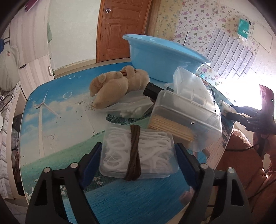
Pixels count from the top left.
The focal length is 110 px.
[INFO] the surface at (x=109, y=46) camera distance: 138 cm.
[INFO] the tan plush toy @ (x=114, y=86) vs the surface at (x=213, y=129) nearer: The surface at (x=213, y=129).
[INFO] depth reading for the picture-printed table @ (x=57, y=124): 13 cm.
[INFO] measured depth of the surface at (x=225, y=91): 104 cm.
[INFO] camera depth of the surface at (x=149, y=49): 18 cm.
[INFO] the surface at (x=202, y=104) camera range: 12 cm.
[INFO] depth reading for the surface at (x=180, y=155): 10 cm.
